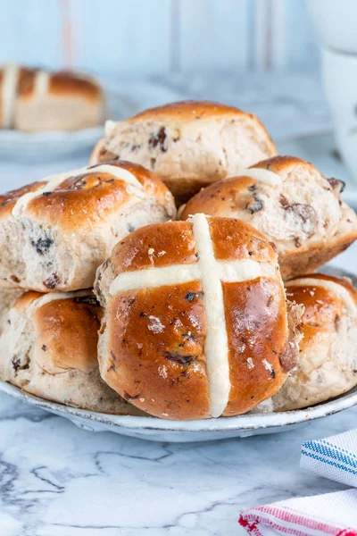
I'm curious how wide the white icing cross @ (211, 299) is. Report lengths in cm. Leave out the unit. 6.3
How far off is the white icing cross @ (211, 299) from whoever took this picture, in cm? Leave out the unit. 47.7
